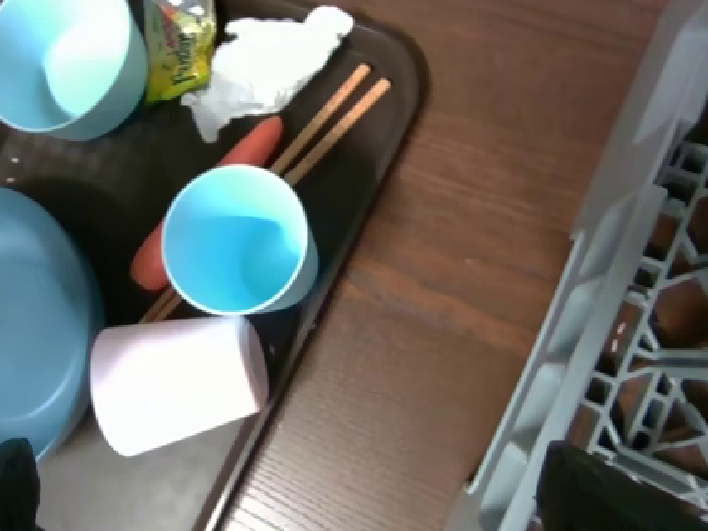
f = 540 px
Poking the cup so it moves away from the image's vertical centre line: right or left side?
right
If the carrot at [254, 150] and the cup traded places, would the cup end up to the right or left of the carrot?
right
Taking the top-left corner as the origin, which would have the minimum y pixel coordinate, the cup or the carrot?
the cup
If the items were listed from top to bottom as they appear in the image, would the carrot come after the cup?
yes
